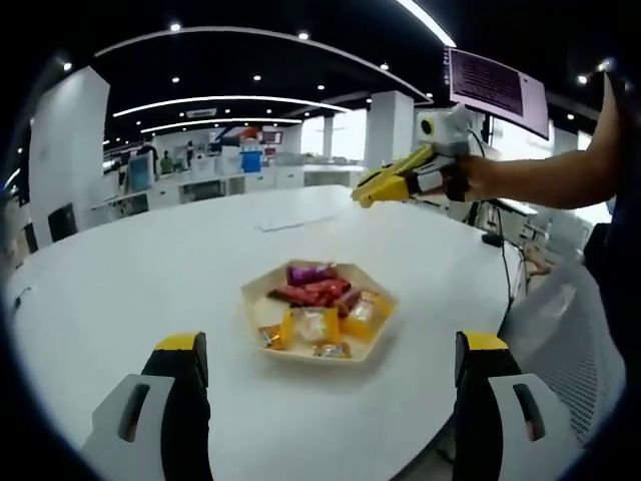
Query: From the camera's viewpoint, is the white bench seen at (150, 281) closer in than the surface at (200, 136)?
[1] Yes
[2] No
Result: 1
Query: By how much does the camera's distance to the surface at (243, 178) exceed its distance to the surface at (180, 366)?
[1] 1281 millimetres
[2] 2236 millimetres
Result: 2
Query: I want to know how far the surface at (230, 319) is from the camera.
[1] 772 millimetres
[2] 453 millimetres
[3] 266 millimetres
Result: 3
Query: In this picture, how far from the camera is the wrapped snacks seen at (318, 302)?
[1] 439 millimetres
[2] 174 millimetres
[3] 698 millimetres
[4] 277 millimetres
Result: 4
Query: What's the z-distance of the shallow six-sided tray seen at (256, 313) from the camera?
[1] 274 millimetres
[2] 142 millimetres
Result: 1
